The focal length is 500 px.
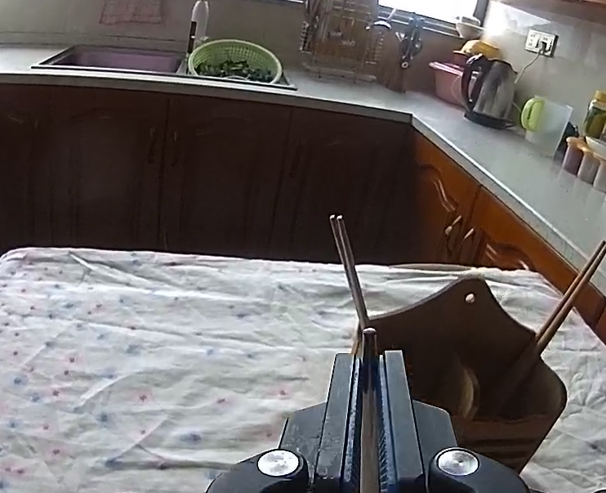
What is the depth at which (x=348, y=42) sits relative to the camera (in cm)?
166.9

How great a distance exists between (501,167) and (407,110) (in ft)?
1.505

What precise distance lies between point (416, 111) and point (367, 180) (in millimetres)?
259

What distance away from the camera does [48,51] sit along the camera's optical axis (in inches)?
58.28

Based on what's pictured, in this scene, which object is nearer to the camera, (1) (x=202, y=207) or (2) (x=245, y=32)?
(1) (x=202, y=207)

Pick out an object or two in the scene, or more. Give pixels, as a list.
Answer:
- thin silver metal chopstick (369, 437)

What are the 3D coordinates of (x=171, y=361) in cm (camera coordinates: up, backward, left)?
(-10.9, -46.3, 12.7)

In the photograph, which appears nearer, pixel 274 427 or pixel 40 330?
pixel 274 427

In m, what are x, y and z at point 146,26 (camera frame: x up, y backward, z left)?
(0.794, -1.668, 0.592)

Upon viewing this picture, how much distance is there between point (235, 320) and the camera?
540 millimetres

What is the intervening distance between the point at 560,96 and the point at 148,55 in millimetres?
1441

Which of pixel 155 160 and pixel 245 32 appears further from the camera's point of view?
pixel 245 32

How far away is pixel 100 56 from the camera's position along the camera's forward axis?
1.573 meters

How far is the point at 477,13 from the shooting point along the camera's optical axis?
6.577 ft

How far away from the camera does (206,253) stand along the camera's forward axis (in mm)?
1562

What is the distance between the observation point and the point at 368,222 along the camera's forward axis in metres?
1.583

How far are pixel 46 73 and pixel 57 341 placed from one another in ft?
3.425

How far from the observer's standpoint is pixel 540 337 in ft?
1.129
